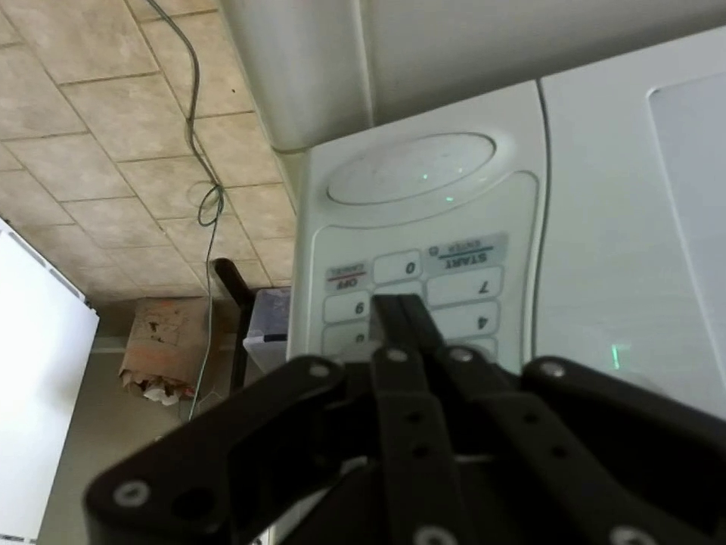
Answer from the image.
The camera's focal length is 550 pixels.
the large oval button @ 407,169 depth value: 21 centimetres
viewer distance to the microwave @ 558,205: 18 centimetres
